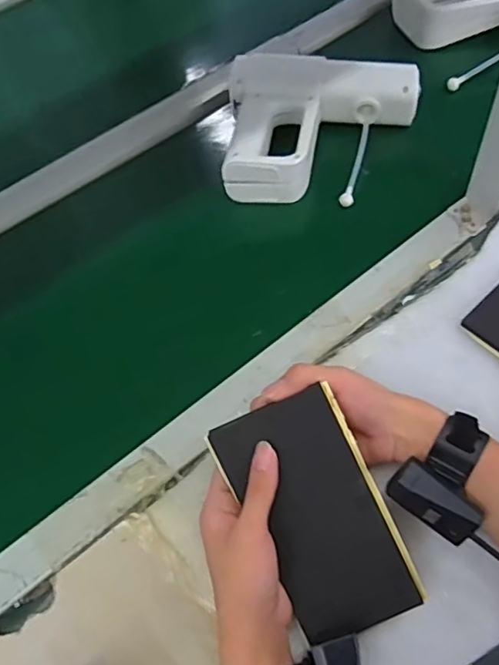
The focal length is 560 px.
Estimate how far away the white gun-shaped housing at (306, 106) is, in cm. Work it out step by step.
Opposite edges: (229, 95), (420, 95)
Actual size: about 21.1 cm
Size in pixels = 420 - 229 = 191 px
Distance from the camera = focal length * actual size / size in pixels = 560 * 21.1 / 191 = 61.9 cm
